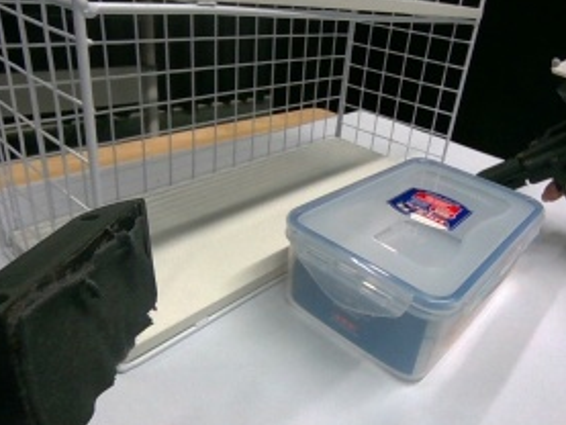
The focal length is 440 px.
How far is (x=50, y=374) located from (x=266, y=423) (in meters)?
0.189

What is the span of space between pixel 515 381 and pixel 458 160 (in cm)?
38.5

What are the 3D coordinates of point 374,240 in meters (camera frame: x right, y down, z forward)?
(0.057, 0.017, 0.269)

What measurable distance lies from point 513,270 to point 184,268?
0.276m

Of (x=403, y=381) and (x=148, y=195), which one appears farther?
(x=148, y=195)

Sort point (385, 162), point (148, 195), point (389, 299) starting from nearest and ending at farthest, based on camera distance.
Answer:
point (389, 299), point (148, 195), point (385, 162)

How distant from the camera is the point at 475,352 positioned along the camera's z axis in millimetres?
283

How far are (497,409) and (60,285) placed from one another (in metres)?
0.257

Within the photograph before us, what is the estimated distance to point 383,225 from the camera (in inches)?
11.17

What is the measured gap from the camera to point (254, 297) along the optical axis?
1.042ft

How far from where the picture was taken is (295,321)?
0.299 m

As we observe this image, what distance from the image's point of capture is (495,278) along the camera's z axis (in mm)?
275

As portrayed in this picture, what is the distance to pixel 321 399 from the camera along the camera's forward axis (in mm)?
246

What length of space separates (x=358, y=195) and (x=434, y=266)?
0.089 m

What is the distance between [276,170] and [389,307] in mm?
268

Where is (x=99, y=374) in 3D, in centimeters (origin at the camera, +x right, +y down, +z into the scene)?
(-3.0, 2.7, 7.6)

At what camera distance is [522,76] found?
0.975 metres

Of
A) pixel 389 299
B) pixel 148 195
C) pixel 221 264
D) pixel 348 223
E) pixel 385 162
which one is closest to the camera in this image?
pixel 389 299

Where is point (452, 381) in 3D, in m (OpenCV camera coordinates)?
(0.103, 0.103, 0.261)

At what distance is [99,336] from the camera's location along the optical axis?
0.250 ft

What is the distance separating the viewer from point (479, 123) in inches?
42.07

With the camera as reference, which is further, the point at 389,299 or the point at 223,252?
the point at 223,252

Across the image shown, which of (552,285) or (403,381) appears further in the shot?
(552,285)
